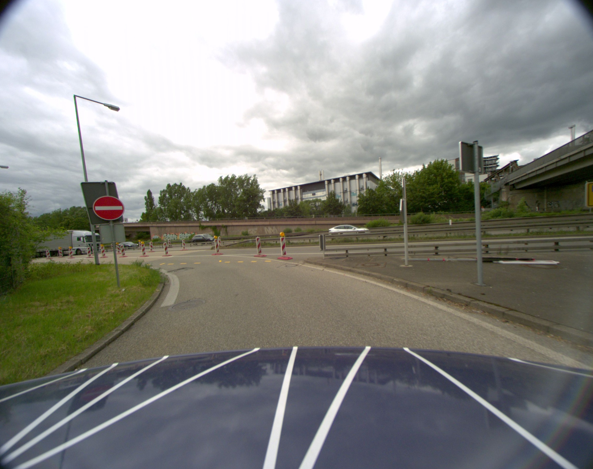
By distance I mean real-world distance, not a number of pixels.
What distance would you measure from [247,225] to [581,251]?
45.6 m

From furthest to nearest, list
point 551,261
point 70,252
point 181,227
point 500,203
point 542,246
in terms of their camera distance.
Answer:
point 181,227 > point 500,203 > point 70,252 > point 542,246 > point 551,261

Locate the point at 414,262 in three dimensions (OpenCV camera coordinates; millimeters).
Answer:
(4708, 1101, 8597)

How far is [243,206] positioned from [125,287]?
55.0 meters

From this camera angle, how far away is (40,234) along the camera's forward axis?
9586 mm

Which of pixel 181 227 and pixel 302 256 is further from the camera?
pixel 181 227

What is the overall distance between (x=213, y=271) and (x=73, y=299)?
535 centimetres

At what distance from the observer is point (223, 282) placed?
27.2ft

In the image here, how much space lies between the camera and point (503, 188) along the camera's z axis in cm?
3865

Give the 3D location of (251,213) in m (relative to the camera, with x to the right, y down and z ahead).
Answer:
(-12.43, -5.71, 58.92)

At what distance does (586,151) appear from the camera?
2032 cm

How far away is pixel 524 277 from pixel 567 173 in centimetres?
3258

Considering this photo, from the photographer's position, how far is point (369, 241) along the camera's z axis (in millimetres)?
16185

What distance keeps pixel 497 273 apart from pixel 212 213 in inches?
2848

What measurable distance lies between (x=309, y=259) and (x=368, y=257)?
10.6ft

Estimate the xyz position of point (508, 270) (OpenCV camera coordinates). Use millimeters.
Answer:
(6124, 1025, 6216)

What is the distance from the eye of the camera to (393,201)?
165 ft

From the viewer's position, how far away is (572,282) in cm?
469

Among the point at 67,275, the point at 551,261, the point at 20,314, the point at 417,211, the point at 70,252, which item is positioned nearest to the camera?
the point at 20,314

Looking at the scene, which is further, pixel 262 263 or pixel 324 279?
pixel 262 263

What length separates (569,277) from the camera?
17.0ft

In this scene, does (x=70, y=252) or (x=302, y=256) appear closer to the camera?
(x=302, y=256)

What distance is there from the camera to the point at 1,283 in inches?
228
